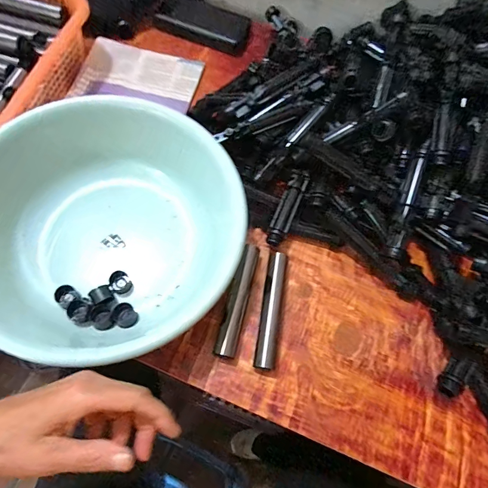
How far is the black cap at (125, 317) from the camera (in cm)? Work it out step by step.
Opposite edges: (111, 316), (138, 316)
True span ≈ 3.2 cm
Span in pixels = 138 − 111 = 27 px
Focal length ≈ 350 px
Depth = focal length × true span / span in pixels = 350 × 3.2 / 27 = 41.5 cm
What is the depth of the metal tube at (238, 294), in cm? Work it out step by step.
Opposite edges: (251, 243), (223, 357)
True span ≈ 14.3 cm
Span in pixels = √((251 − 223)² + (357 − 243)²) = 117 px
Depth = focal length × true span / span in pixels = 350 × 14.3 / 117 = 42.8 cm
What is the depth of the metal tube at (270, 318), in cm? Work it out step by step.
Opposite edges: (279, 251), (263, 371)
True span ≈ 14.5 cm
Span in pixels = √((279 − 263)² + (371 − 251)²) = 121 px
Depth = focal length × true span / span in pixels = 350 × 14.5 / 121 = 41.9 cm
